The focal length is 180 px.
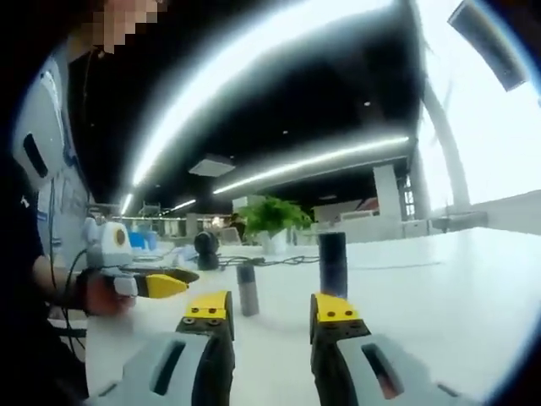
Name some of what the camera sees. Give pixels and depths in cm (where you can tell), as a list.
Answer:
- person (34, 219)
- tall dark cosmetic bottle (333, 263): 19.1 cm
- potted plant (272, 222): 92.4 cm
- shorter dark cap (247, 289): 24.7 cm

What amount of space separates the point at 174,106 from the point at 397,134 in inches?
171.68

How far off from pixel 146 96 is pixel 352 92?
3057 millimetres

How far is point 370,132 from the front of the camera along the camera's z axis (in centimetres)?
316.3

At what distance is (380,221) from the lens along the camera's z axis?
1.25 metres

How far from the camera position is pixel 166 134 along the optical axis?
2605 millimetres

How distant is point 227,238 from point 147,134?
8.996 ft

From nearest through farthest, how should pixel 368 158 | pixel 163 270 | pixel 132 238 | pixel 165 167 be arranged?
pixel 163 270, pixel 132 238, pixel 165 167, pixel 368 158

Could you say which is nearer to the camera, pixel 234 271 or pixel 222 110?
pixel 234 271

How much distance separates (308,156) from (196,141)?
8.374 feet

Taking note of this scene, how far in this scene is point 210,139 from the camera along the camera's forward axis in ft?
10.05

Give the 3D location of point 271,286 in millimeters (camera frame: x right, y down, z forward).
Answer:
(-16, 182, 400)

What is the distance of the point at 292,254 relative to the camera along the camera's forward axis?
0.90 meters

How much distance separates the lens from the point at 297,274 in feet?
1.63

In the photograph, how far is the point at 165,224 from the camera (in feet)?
15.67

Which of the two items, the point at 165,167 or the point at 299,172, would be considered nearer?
the point at 165,167

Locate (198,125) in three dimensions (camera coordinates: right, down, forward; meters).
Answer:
(-1.378, -1.448, 2.628)

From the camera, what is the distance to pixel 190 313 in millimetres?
68
